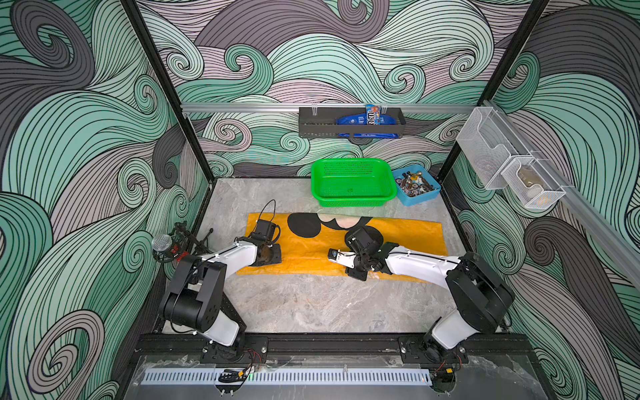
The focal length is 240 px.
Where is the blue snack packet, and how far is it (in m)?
(373, 115), 0.915 m
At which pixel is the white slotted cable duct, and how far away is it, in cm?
(419, 377), 70.9 cm
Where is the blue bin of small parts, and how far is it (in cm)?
(415, 184), 119.9 cm
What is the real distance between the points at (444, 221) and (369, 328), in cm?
58.3
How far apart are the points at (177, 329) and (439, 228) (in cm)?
104.4
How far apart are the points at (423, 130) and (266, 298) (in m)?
0.948
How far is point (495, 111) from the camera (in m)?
0.862
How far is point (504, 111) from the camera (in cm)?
86.5
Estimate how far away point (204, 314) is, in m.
0.440
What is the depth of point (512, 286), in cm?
83.5
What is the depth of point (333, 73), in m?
0.886
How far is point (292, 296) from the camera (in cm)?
86.1
